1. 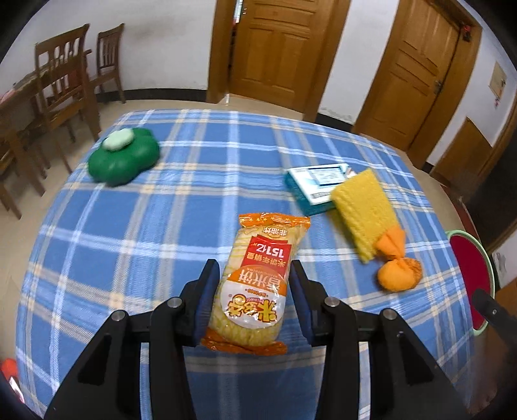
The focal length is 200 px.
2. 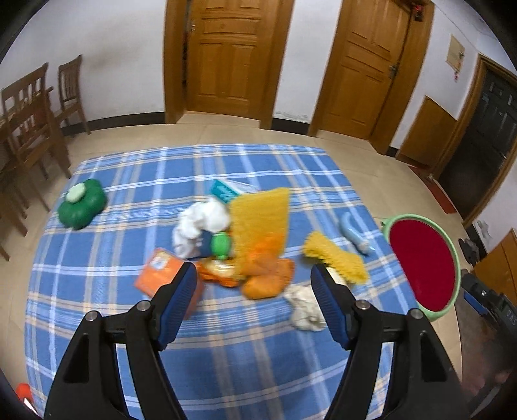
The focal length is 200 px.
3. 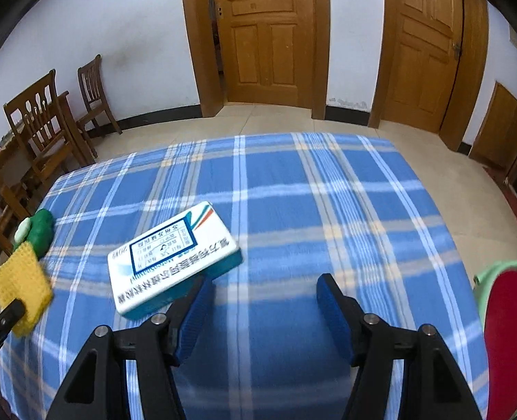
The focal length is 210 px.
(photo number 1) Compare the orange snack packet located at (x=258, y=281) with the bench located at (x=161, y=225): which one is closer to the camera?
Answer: the orange snack packet
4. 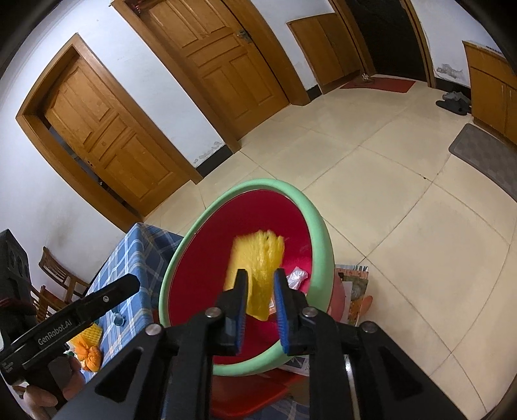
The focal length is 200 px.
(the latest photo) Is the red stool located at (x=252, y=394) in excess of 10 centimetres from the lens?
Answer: yes
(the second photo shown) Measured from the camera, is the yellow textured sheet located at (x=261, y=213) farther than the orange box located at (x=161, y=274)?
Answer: yes
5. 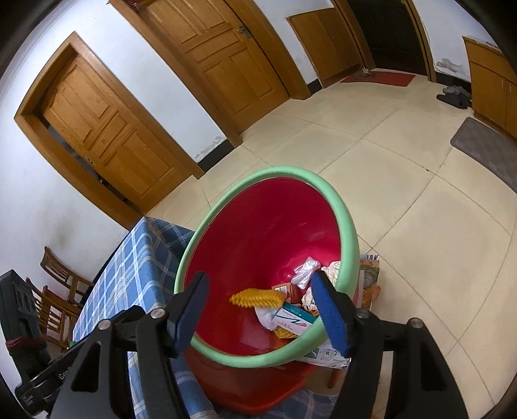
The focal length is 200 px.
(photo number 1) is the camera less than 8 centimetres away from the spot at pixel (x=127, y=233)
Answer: no
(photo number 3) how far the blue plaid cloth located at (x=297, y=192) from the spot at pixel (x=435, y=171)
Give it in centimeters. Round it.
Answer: approx. 150 centimetres
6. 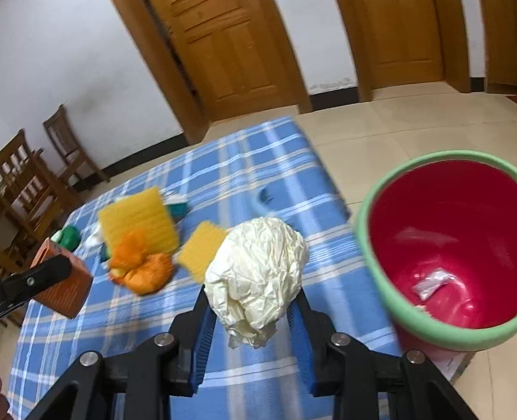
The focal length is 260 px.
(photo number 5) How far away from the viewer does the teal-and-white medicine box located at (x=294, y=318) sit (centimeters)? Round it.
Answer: approx. 31 centimetres
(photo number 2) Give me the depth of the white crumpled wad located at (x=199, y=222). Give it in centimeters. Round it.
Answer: approx. 18 centimetres
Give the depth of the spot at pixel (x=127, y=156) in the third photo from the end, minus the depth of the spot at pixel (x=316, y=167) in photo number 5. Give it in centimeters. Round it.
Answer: 51 centimetres
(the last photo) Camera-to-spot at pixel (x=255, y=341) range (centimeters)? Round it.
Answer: approx. 11 centimetres
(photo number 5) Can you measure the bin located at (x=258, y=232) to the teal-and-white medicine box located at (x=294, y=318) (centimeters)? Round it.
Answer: approx. 17 centimetres
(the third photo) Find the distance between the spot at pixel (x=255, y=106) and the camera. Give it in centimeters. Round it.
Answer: approx. 172 centimetres
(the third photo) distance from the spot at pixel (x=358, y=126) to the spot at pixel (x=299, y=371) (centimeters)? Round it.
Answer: approx. 169 centimetres
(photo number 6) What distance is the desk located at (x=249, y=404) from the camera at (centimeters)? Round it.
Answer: approx. 14 centimetres
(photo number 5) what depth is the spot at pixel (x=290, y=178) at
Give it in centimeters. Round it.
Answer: approx. 24 centimetres
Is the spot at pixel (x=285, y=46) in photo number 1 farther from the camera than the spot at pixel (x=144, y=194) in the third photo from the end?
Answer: no
